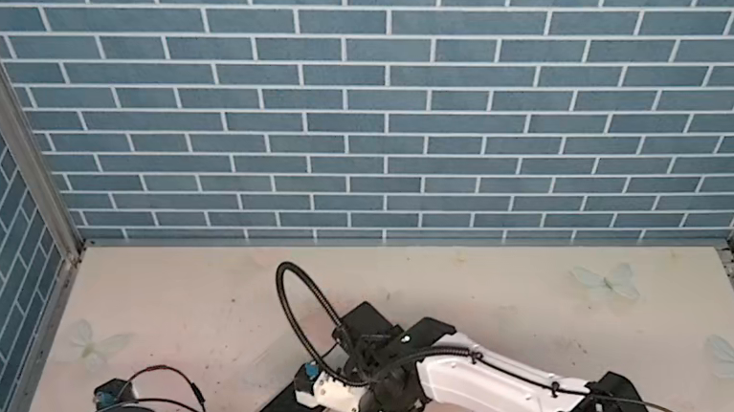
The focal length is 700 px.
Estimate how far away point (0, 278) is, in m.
1.054
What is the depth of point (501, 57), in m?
1.000
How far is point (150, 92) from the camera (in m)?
1.039
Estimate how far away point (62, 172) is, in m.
1.153
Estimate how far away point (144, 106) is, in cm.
105.6
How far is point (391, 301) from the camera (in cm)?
115.3
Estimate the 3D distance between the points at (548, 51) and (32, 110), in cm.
76.7
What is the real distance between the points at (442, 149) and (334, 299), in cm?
29.7
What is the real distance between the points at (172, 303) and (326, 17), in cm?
52.0
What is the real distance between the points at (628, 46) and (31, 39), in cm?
83.2
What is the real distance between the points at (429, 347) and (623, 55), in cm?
56.3
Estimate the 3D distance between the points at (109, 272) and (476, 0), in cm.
75.3
